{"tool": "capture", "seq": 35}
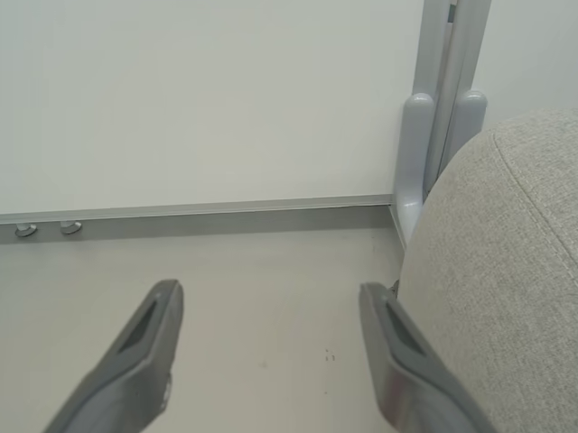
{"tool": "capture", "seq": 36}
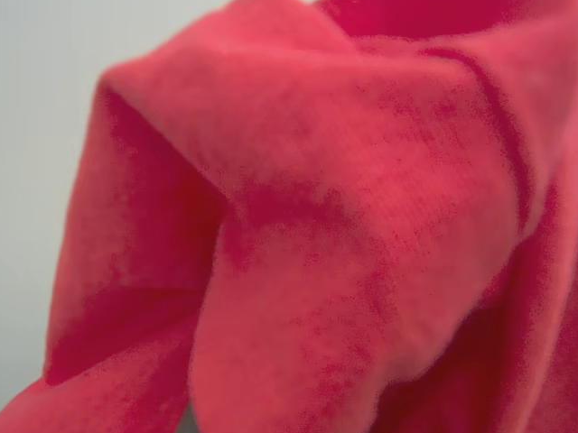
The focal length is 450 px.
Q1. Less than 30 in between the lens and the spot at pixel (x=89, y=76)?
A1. yes

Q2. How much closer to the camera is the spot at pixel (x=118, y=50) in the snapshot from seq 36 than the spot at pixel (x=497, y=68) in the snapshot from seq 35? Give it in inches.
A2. 4.4 in

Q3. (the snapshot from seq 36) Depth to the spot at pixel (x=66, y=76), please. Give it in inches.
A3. 16.9 in

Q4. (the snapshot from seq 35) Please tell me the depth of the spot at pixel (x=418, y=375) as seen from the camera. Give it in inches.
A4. 3.1 in

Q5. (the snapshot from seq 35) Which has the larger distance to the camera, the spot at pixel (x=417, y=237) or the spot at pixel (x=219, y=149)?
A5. the spot at pixel (x=219, y=149)

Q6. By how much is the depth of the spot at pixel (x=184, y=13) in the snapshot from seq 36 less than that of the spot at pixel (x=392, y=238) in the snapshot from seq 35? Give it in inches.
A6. 8.5 in

